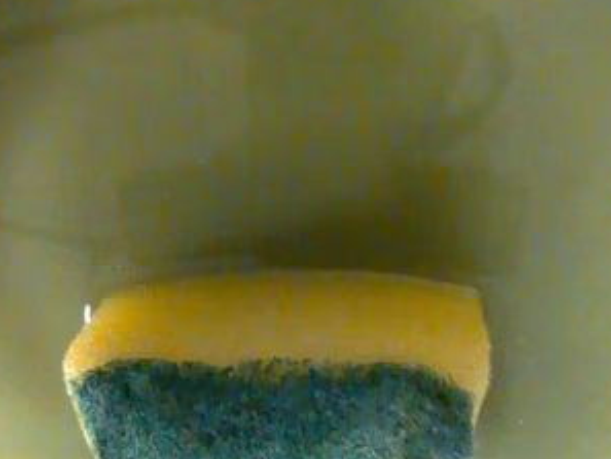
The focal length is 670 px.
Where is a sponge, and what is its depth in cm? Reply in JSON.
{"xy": [278, 387], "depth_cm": 7.8}
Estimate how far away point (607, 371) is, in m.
0.103
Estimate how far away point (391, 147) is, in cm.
9.2
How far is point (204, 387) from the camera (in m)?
0.078
